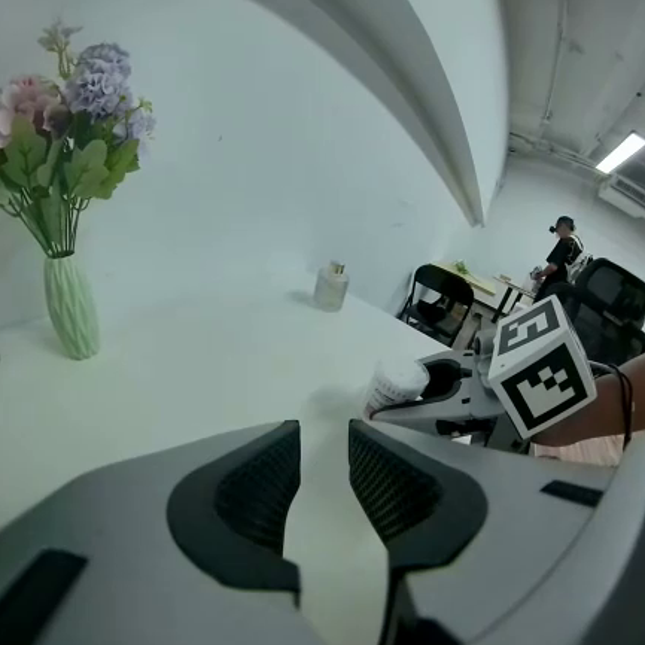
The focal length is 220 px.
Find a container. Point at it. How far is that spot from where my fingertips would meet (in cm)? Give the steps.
Where the fingertips would meet: pixel (339, 413), depth ≈ 11.0 cm
Container: pixel (401, 380), depth ≈ 21.0 cm
Ahead = object depth − fingertip depth = 21.0 − 11.0 = 10.0 cm
Right of the fingertips ≈ 6.8 cm
Down from the fingertips ≈ 1.6 cm
Total distance = √(ahead² + right² + down²) = √(10.0² + 6.8² + 1.6²) = 12.2 cm
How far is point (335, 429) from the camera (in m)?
0.231
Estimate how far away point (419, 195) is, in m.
1.072
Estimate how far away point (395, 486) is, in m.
0.069
